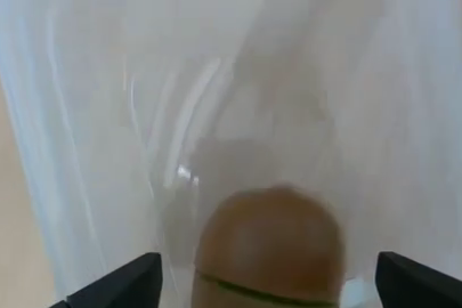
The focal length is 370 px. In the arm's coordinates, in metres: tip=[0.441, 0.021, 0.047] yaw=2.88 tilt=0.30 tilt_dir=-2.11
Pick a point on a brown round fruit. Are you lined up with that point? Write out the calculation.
Brown round fruit: at (264, 283)
Spot straight below the gripper: (273, 272)
Error right in the image ≈ -0.003 m
Error up in the image ≈ -0.003 m
Image right, in the arm's axes = (cos(yaw), sin(yaw)) = (cos(2.88), sin(2.88)) = (-0.966, 0.259)
Image up, in the arm's axes = (-sin(yaw), cos(yaw)) = (-0.259, -0.966)
Move = error right × image right + error up × image up = -0.003 × (-0.966, 0.259) + (-0.003) × (-0.259, -0.966) = (0.004, 0.002) m
Target = tip + move = (0.441, 0.021) + (0.004, 0.002) = (0.445, 0.023) m
Distance to move = √(0.004² + 0.002²) = 0.004 m
Lined up (within 0.02 m)? 0.004 < 0.02, so yes
